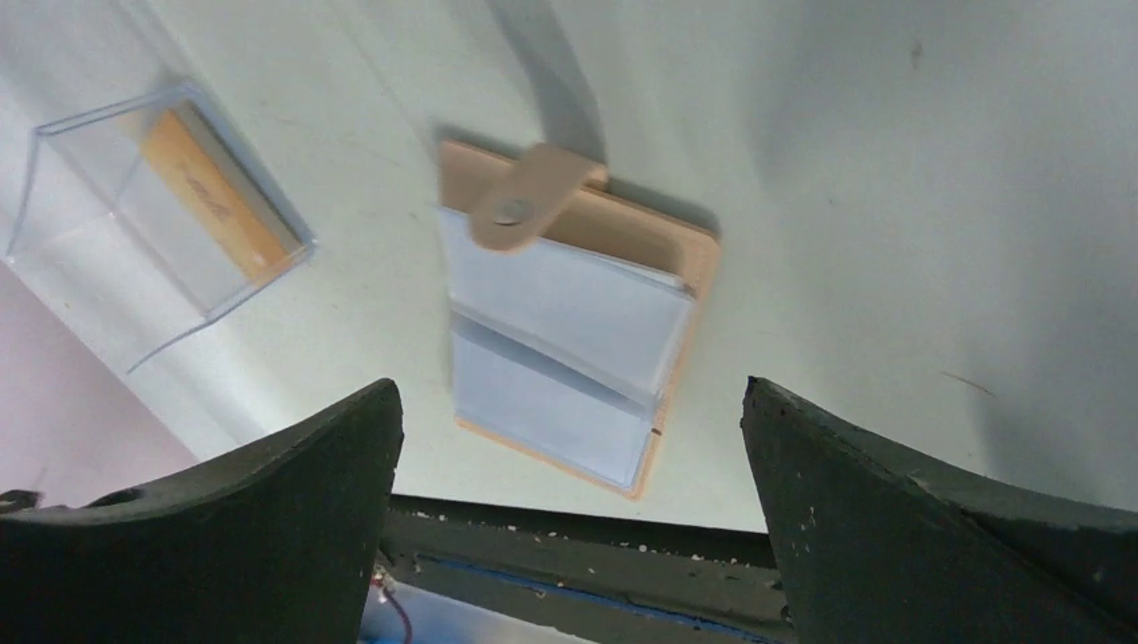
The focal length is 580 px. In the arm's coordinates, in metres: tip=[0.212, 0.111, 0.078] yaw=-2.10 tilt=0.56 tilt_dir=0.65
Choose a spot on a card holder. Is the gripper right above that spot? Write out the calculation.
Card holder: at (583, 274)
Where the gripper would land: (660, 281)
Gap right in the picture ≈ -0.030 m
Gap up in the picture ≈ -0.008 m
Picture right, in the arm's axes = (cos(yaw), sin(yaw)) = (cos(-2.10), sin(-2.10)) = (-0.505, -0.863)
Picture up, in the arm's axes = (-sin(yaw), cos(yaw)) = (0.863, -0.505)
Move = gap right · picture right + gap up · picture up = -0.030 · (-0.505, -0.863) + (-0.008) · (0.863, -0.505) = (0.008, 0.030) m
Target = tip + move = (0.212, 0.111) + (0.008, 0.030) = (0.220, 0.141) m
Length of the move = √(0.008² + 0.030²) = 0.031 m
Lined up (within 0.02 m)? 0.031 ≥ 0.02, so no
